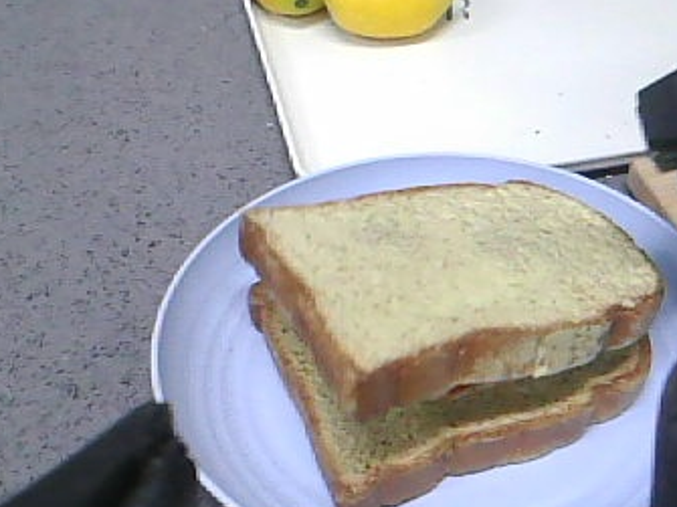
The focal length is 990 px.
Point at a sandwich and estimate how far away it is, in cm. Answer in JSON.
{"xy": [453, 328], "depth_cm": 33.3}
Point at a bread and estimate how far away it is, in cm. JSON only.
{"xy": [427, 291], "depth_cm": 34.8}
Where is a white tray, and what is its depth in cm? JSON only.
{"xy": [566, 21], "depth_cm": 63.3}
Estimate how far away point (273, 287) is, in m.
0.36
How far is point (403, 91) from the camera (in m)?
0.56
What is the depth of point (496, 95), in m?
0.56
